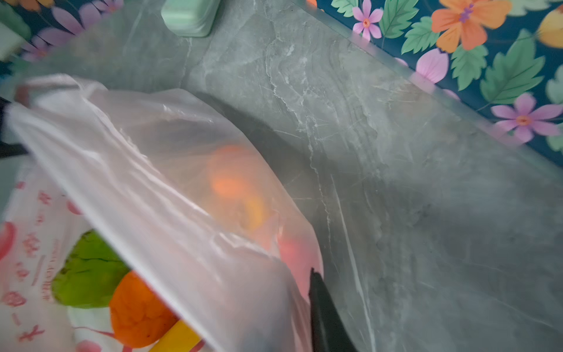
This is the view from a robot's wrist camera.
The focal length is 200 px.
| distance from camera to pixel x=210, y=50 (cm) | 35 |
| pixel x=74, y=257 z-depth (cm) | 19 |
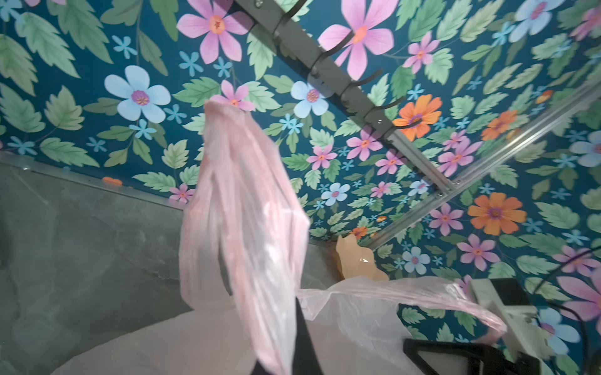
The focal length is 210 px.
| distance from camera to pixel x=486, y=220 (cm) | 62 |
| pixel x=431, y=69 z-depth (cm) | 42 |
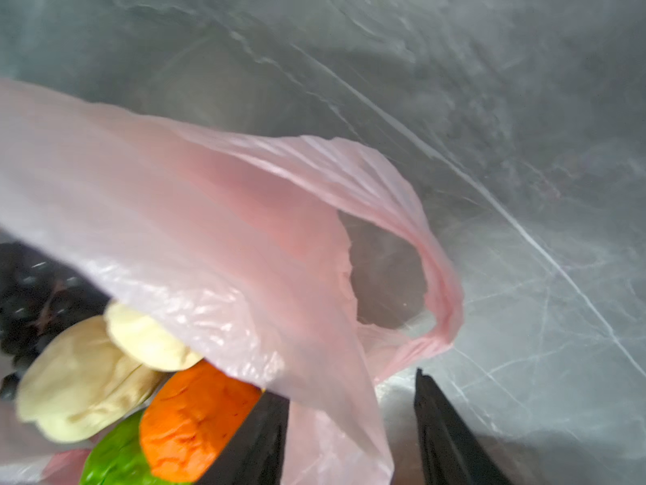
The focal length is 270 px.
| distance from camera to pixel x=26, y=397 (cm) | 18 |
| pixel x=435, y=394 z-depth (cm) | 9 |
